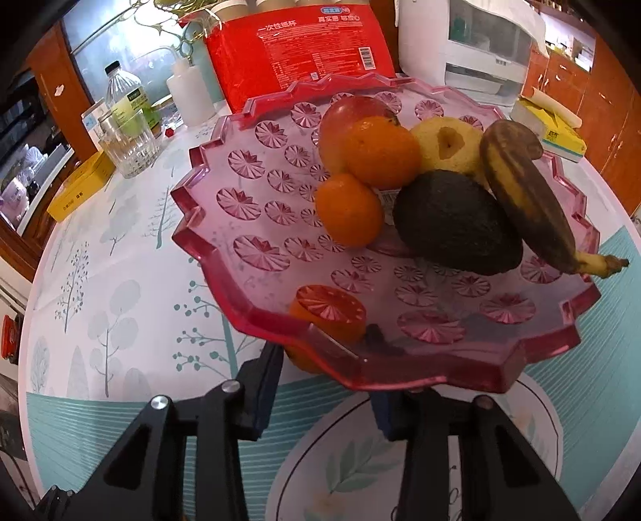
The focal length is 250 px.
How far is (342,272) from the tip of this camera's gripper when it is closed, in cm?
4.0

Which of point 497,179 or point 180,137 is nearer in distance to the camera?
point 497,179

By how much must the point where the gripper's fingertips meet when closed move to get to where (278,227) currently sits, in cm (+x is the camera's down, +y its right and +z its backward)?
(-6.6, -2.7, -1.3)

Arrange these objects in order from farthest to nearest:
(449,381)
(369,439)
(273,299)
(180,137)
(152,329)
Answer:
(180,137)
(152,329)
(369,439)
(273,299)
(449,381)

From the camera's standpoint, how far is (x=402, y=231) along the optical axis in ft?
0.44

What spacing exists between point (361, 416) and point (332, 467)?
0.03 meters

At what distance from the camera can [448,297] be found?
0.366 feet

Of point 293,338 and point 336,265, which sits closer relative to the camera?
point 293,338

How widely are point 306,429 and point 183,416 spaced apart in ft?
0.24

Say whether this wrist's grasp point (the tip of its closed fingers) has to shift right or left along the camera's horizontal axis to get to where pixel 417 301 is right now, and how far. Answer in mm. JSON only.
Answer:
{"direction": "right", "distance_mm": 45}

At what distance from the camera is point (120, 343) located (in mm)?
144

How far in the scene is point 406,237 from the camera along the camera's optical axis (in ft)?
0.43

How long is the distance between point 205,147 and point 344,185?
0.10m

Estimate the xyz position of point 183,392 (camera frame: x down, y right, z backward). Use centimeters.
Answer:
(7.5, -8.8, -12.6)

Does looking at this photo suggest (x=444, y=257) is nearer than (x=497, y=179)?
No

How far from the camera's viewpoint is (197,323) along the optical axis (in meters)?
0.15

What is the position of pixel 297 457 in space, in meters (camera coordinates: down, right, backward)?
(0.098, -0.013, -0.105)

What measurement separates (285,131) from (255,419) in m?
0.20

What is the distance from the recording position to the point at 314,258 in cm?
13.4

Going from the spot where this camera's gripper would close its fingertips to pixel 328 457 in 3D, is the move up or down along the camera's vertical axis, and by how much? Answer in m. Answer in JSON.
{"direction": "down", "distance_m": 0.060}

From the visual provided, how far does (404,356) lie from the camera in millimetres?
70

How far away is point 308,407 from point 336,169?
151 millimetres

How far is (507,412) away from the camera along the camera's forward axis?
10.0cm

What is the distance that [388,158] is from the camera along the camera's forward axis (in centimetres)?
11.0

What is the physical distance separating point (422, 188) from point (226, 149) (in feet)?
0.43

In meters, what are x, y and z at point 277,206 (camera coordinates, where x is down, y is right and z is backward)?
(-0.046, -0.029, -0.155)

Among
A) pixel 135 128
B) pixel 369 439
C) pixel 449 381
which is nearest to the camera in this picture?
pixel 449 381
